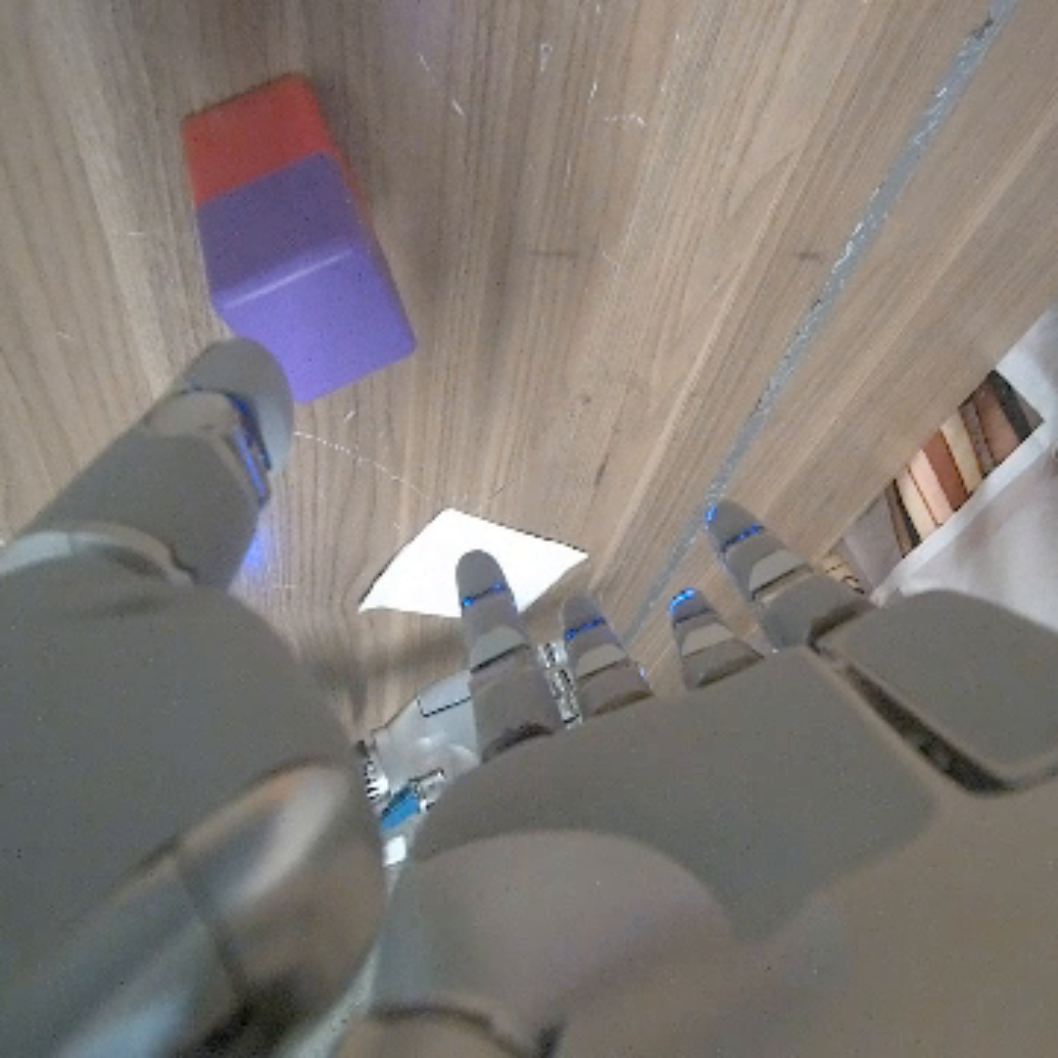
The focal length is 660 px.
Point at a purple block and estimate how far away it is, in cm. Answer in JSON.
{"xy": [307, 298], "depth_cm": 17.5}
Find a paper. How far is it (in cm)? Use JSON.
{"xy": [409, 589], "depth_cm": 46.5}
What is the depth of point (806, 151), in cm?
31.3
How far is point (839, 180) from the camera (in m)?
0.335
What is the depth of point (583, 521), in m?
0.493
